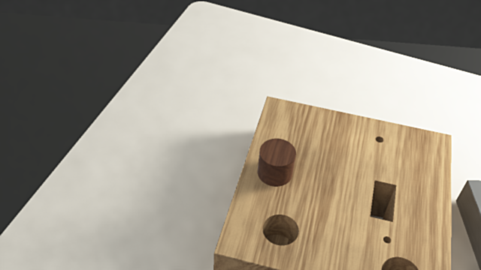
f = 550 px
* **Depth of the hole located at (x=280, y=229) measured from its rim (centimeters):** 3.0 cm
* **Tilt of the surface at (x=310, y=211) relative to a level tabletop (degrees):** 0°
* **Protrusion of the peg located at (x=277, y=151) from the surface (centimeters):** 2.7 cm
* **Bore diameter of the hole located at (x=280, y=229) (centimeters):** 2.9 cm
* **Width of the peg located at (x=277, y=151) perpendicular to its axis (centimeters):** 3.0 cm
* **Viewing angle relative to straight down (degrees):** 42°
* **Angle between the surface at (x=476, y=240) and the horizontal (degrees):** 90°
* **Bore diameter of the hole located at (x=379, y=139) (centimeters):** 0.8 cm
